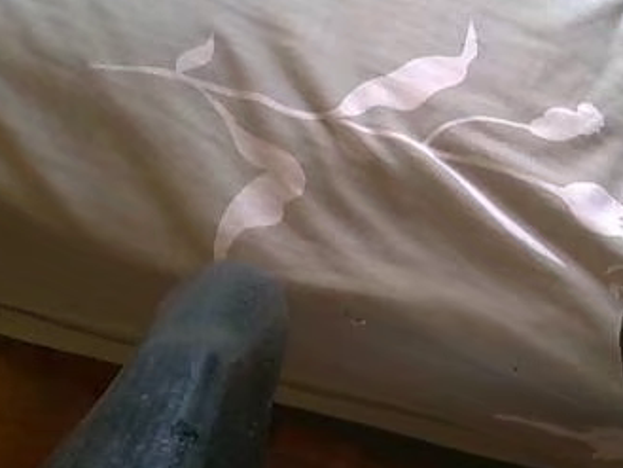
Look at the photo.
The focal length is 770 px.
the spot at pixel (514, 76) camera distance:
31.7 cm
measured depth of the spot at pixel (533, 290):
30.3 cm
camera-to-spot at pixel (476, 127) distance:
30.9 cm
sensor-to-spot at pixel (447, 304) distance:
30.9 cm
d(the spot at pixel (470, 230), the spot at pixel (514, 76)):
7.0 cm
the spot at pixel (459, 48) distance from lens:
32.2 cm
